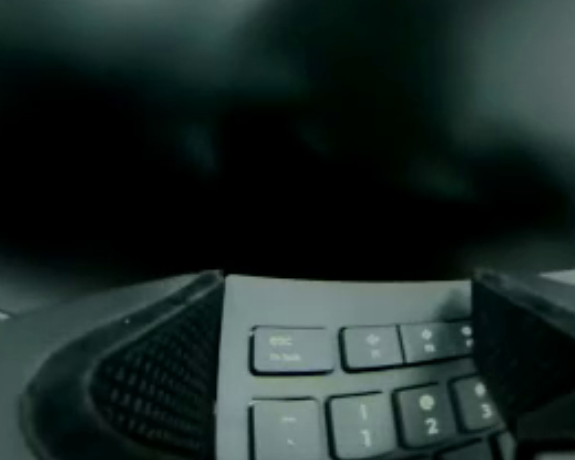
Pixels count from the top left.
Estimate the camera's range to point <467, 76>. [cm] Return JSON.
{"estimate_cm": 16.4}
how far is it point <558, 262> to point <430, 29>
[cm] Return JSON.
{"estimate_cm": 22.4}
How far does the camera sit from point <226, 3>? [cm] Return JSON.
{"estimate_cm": 13.5}
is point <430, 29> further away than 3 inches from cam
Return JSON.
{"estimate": true}
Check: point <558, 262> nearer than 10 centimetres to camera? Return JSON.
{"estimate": false}
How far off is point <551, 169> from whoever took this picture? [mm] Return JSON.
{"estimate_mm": 200}
